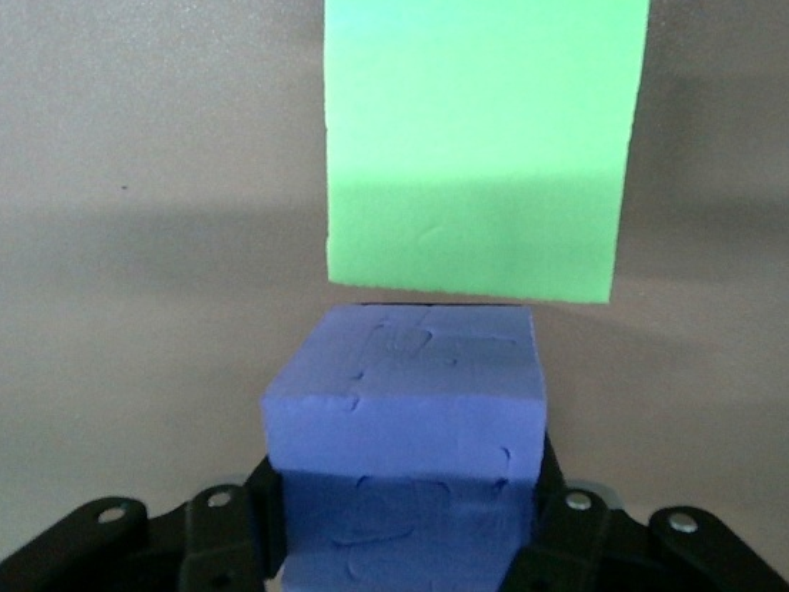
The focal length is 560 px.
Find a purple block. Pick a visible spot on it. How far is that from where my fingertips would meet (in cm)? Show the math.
Where the fingertips would meet: at (417, 464), depth ≈ 16.4 cm
Purple block: at (405, 414), depth ≈ 11.8 cm
Ahead = object depth - fingertip depth = 11.8 - 16.4 = -4.6 cm
Right of the fingertips ≈ 0.0 cm
Down from the fingertips ≈ -2.8 cm
Total distance = √(ahead² + right² + down²) = √((-4.6)² + 0.0² + (-2.8)²) = 5.4 cm
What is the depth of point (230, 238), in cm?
18.0
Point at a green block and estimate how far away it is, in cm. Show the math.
Pixel: (481, 100)
Edges: (328, 131), (626, 147)
Apparent size = √((626 - 328)² + (147 - 131)²) = 298 px
Actual size ≈ 6.0 cm
Depth = focal length · actual size / apparent size = 560 · 6.0 / 298 = 11.3 cm
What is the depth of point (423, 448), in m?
0.120
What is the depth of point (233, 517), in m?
0.107
